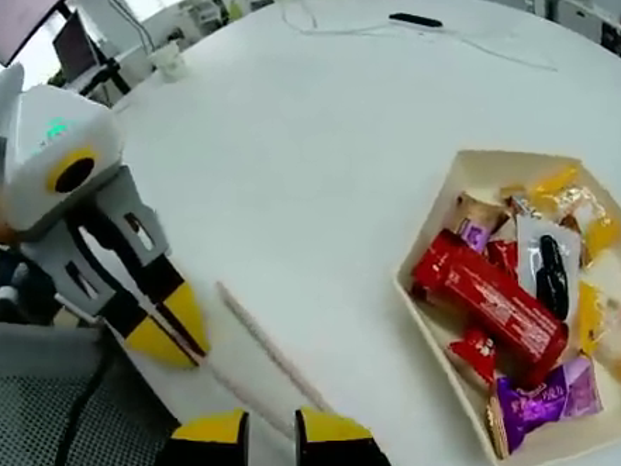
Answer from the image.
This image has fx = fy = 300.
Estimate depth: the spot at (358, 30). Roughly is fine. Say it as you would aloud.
forty-seven centimetres

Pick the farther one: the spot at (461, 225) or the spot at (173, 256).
the spot at (173, 256)

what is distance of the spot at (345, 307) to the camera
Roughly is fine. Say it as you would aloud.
eighteen centimetres

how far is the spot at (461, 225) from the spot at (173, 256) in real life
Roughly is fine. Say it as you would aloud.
twenty-two centimetres

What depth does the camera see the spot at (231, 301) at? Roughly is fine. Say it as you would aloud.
twenty centimetres

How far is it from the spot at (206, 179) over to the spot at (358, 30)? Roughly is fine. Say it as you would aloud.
forty-three centimetres

